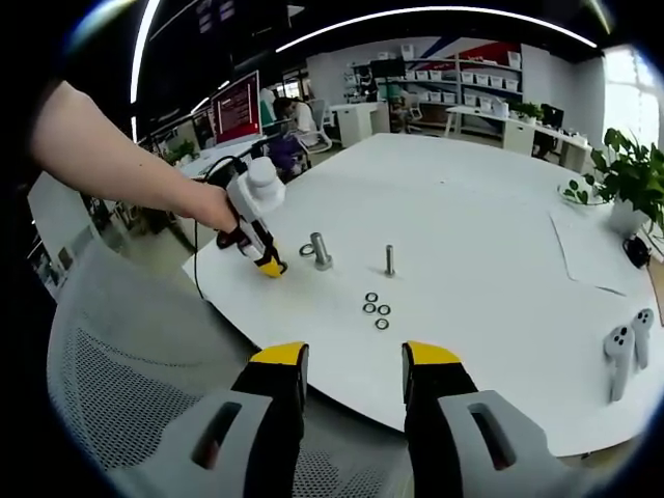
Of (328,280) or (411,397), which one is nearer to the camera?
(411,397)

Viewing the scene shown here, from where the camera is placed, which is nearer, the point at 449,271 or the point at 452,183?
the point at 449,271

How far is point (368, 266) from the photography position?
0.368 meters

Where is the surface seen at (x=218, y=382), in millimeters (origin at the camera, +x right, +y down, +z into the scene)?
(-186, 196, 233)

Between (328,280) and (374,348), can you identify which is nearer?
(374,348)

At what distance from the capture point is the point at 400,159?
747 mm

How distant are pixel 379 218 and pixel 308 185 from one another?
312 mm

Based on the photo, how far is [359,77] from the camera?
13.751 ft

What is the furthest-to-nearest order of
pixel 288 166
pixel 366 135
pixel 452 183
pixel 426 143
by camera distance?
pixel 366 135 → pixel 288 166 → pixel 426 143 → pixel 452 183

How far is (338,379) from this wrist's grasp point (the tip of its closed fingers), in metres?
0.147

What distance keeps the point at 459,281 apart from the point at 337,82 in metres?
6.157

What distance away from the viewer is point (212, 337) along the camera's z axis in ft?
0.969

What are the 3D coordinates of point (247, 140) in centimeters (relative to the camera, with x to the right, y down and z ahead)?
(-34.3, -37.0, 63.7)

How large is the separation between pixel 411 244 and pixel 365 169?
409mm

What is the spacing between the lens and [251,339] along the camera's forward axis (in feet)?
0.934

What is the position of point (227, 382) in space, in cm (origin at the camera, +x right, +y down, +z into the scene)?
(-16.9, 19.1, 23.4)

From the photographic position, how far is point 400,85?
13.942 feet

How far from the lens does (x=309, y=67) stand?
442.9cm

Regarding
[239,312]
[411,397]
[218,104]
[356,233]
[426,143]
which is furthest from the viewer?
[426,143]

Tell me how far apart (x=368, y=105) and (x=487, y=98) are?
9.297 ft

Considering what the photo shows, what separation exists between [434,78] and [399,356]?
567.5cm

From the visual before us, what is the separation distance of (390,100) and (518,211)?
3914mm

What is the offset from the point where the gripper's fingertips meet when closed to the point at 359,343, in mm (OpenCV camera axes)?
(5, 69, 136)

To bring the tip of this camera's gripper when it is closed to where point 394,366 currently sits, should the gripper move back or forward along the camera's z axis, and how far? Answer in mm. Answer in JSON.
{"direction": "forward", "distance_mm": 104}

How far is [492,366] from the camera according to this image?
0.197 m

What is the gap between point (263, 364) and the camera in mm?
80

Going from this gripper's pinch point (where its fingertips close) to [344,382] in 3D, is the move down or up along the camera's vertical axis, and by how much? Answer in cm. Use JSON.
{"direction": "down", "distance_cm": 10.5}
